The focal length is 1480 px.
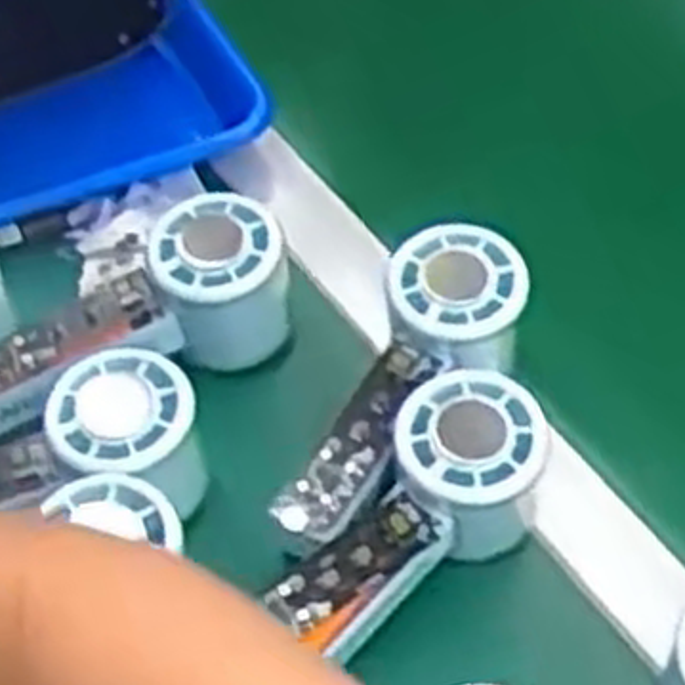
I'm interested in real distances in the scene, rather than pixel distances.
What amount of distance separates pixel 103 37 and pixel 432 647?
34.9cm

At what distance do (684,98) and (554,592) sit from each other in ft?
1.646

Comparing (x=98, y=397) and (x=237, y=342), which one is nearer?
(x=98, y=397)

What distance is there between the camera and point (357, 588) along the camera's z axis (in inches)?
21.32

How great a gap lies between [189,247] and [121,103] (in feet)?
0.585

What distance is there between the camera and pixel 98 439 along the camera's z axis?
1.826 ft

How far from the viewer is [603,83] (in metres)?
1.132

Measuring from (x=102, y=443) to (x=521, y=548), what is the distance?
6.88 inches

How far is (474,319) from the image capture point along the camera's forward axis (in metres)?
0.598

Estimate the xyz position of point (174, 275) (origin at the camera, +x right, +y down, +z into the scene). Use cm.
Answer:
(-7.0, -2.8, 61.5)

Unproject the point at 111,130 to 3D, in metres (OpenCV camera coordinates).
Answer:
(-0.120, -0.110, 0.765)

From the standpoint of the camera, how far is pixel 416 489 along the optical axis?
0.553m

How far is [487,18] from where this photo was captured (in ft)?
4.421

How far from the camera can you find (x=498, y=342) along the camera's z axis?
598 mm

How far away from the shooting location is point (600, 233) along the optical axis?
1.171 m

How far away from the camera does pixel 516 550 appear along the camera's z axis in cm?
59.9

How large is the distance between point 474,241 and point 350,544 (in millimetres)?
145

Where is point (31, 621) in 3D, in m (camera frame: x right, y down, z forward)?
(-0.080, 0.072, 0.382)

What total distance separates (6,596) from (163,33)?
0.423 meters
